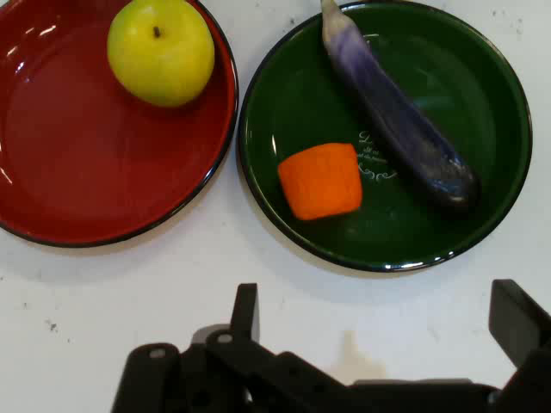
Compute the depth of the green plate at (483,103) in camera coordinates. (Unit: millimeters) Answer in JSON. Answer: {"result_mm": 435}
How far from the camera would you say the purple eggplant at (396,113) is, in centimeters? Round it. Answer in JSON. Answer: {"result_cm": 41}
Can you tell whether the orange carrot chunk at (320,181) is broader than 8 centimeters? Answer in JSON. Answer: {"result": false}
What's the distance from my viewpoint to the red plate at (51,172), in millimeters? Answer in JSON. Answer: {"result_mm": 451}
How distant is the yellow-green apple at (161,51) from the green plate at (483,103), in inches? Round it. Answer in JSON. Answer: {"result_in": 10}
